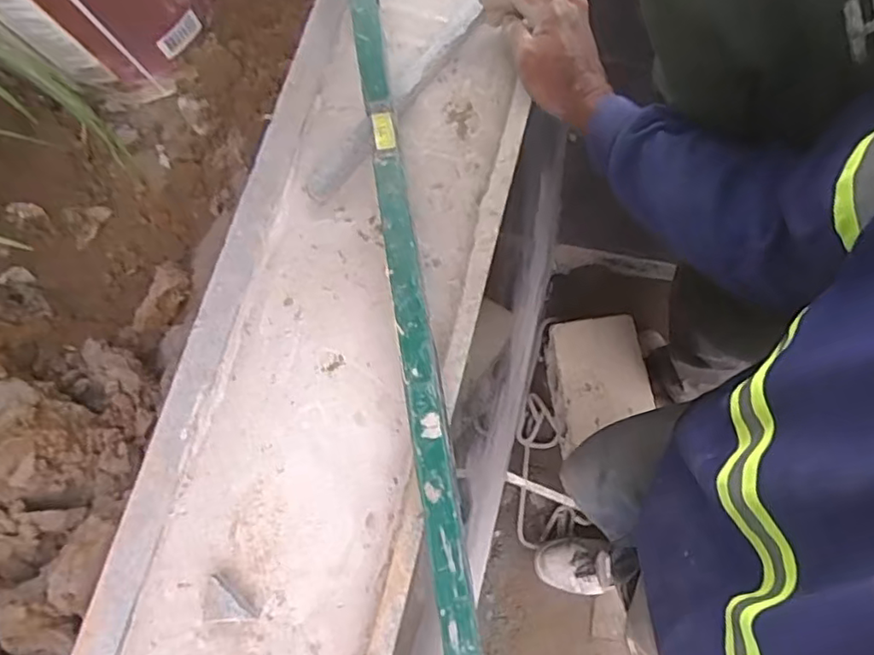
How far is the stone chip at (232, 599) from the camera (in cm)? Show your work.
Edge pixels: (204, 610), (258, 610)
True size ≈ 4.1 cm
Size in pixels = 258 - 204 = 54 px
Focal length ≈ 610 px
Distance = focal length · true size / size in pixels = 610 · 4.1 / 54 = 46.3 cm
